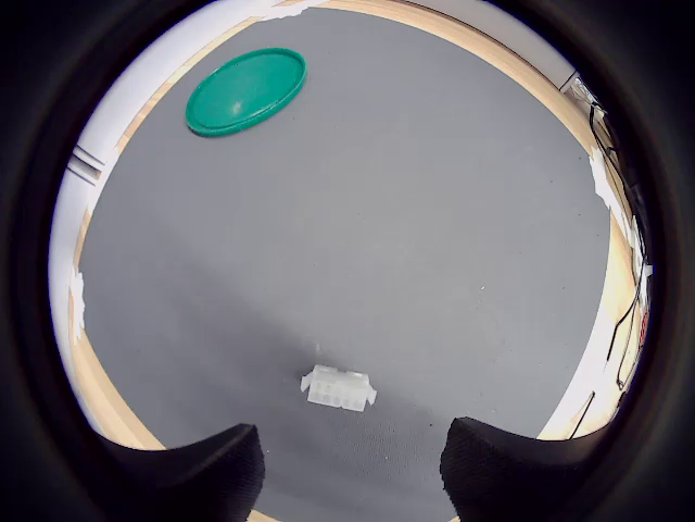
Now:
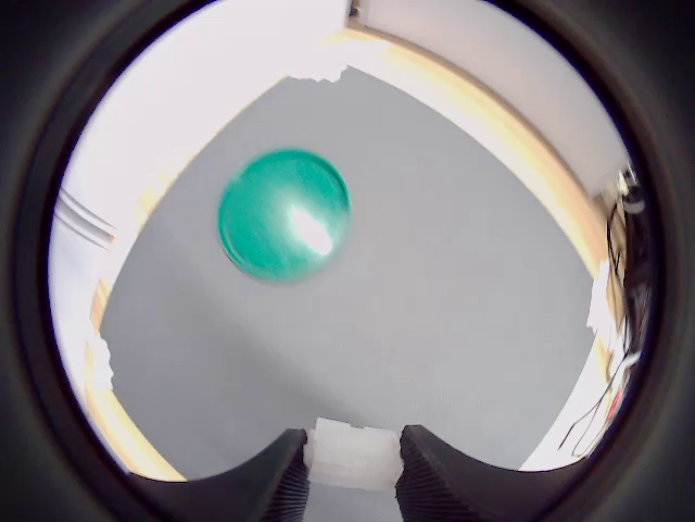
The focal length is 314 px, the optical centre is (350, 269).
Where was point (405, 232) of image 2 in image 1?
[367, 83]
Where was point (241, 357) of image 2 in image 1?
[197, 224]
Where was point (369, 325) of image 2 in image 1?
[336, 161]
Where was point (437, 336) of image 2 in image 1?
[419, 170]
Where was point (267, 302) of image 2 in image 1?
[227, 160]
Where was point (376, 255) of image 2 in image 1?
[338, 101]
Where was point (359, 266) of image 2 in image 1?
[321, 112]
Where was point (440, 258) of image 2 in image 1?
[407, 101]
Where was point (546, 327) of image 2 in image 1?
[552, 184]
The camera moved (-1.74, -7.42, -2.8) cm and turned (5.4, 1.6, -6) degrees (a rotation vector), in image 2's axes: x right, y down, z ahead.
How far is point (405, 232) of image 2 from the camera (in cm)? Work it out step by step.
In image 1: (367, 83)
Lens distortion: too large to triangulate
Depth by eye ≈ 19.1 cm
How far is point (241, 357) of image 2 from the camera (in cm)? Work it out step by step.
In image 1: (197, 224)
Lens distortion: too large to triangulate
Depth by eye ≈ 17.4 cm
